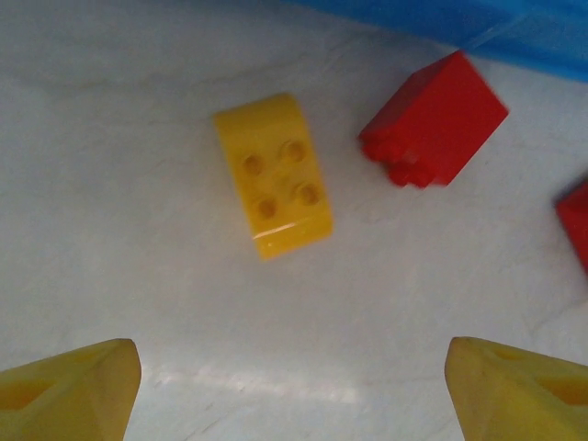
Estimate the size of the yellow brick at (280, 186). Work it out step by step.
Real span ≈ 5.9 cm
Endpoints: (253, 103), (300, 245)
Span in the image = √((300 - 253)² + (245 - 103)²) = 150 px
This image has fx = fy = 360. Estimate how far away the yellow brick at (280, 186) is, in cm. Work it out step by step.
Distance = focal length · real span / span in the image = 360 · 5.9 / 150 = 14.2 cm
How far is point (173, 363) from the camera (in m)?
0.155
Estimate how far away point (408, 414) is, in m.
0.182
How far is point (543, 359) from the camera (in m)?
0.075
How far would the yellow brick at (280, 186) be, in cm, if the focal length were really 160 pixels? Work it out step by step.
Distance = focal length · real span / span in the image = 160 · 5.9 / 150 = 6.3 cm
